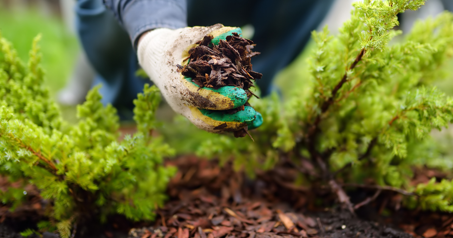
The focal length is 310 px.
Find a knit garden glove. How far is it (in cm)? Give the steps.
Position in the image: (187, 91)
Edge pixels: (149, 32), (238, 129)
Apparent span = √((238 − 149)² + (129 − 32)²) = 132 px
Actual span ≈ 14.0 cm
Depth = focal length × actual span ÷ apparent span = 310 × 14.0 ÷ 132 = 32.9 cm
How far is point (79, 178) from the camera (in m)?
0.34
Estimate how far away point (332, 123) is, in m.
0.44
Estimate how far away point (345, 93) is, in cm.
39.1
